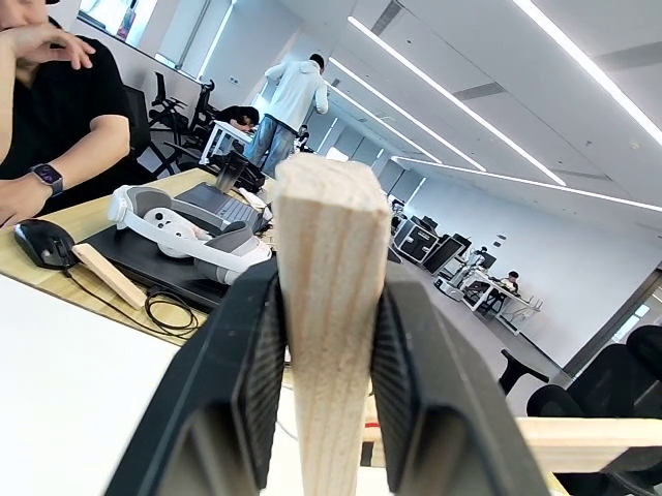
Question: Work out whether the spot at pixel (31,332) or the spot at pixel (337,318) is the more distant one.
Answer: Looks like the spot at pixel (31,332).

Question: Work out whether the spot at pixel (168,228) or the spot at pixel (333,452) is the more distant one.
Answer: Looks like the spot at pixel (168,228).

Question: Work out whether the spot at pixel (46,329) or the spot at pixel (174,277) is the more distant one.
Answer: Looks like the spot at pixel (174,277).

Question: Please tell me the depth of the spot at pixel (176,288) as seen from the camera. [centimeters]
Answer: Close to 54.4cm.

Question: How far off is the spot at pixel (337,318) from the spot at pixel (174,277) (centimeters)?
Answer: My estimate is 56.4cm.

Question: Estimate how far the spot at pixel (333,452) lies from the spot at pixel (31,332) in the physical scene. [centimeters]
Answer: 42.8cm or so.

Question: What is the true 3D distance from the spot at pixel (176,288) to the spot at pixel (46,329) (centimeters)?
Answer: My estimate is 18.9cm.

